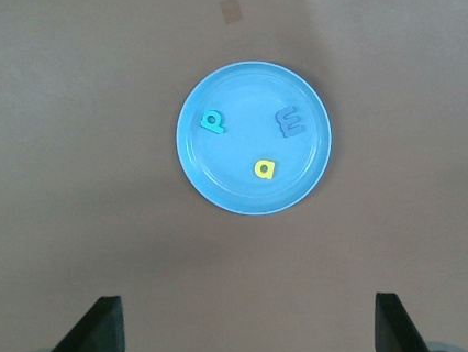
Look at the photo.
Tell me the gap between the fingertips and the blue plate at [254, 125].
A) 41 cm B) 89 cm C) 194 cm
A) 41 cm
